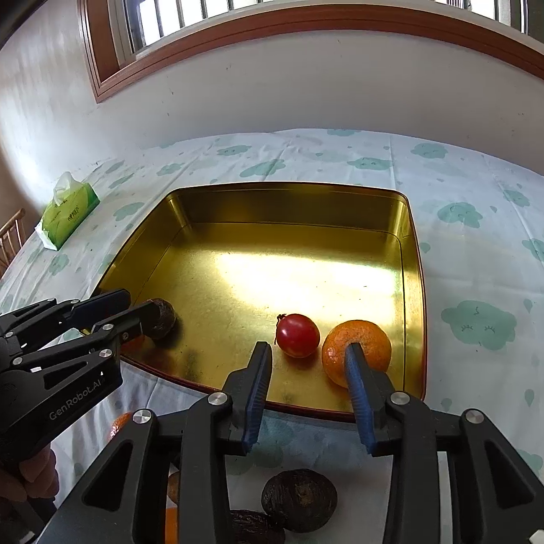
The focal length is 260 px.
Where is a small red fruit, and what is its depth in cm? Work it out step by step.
Position in the image: (298, 335)
Opposite edges: (275, 335), (319, 335)
Size in pixels = 319 - 275 = 44 px
Physical size ~ 2.7 cm
Depth = focal length * physical size / size in pixels = 260 * 2.7 / 44 = 16.0 cm
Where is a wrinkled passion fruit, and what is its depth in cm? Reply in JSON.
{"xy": [300, 499], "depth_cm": 9.3}
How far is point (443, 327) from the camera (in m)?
0.172
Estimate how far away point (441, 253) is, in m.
0.217
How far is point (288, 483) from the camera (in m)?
0.100
